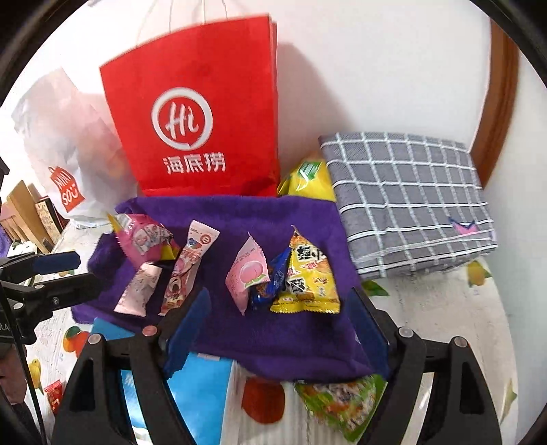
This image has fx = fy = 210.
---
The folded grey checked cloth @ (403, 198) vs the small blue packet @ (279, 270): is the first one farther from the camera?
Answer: yep
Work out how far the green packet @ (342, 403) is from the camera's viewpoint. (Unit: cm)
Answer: roughly 11.4 cm
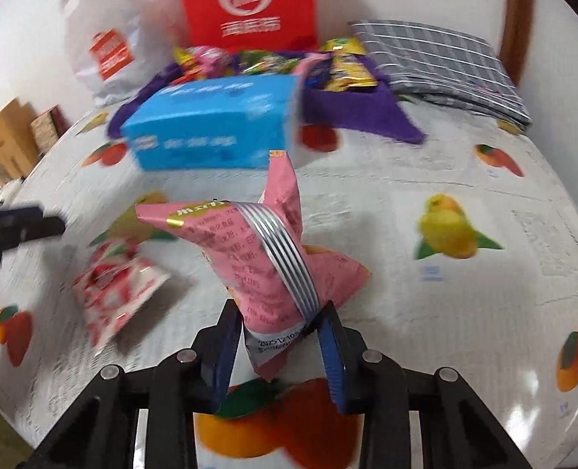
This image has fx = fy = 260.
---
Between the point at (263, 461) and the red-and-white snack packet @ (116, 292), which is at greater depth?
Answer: the red-and-white snack packet @ (116, 292)
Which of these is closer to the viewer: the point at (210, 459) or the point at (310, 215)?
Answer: the point at (210, 459)
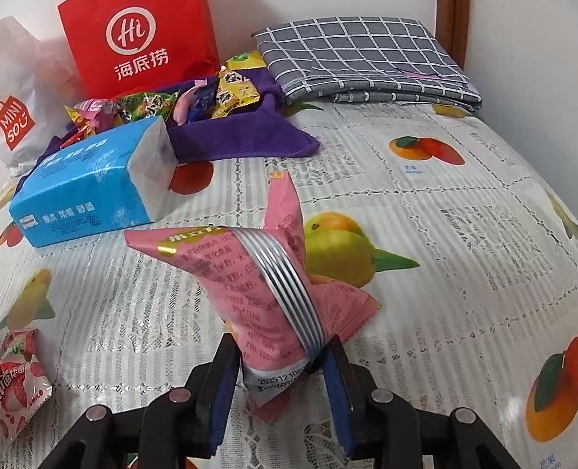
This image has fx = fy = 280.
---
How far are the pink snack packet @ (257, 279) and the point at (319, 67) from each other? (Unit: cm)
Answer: roughly 36.9 cm
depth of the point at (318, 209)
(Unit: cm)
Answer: roughly 19.4 cm
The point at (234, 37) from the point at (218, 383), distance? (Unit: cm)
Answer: roughly 55.9 cm
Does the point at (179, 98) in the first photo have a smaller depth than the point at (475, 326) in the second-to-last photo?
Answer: nope
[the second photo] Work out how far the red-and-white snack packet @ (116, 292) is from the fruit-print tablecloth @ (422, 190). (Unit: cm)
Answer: roughly 23.4 cm
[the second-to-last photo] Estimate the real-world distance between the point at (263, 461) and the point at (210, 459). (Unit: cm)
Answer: roughly 2.7 cm
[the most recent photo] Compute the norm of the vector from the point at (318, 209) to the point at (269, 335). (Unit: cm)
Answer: roughly 12.3 cm
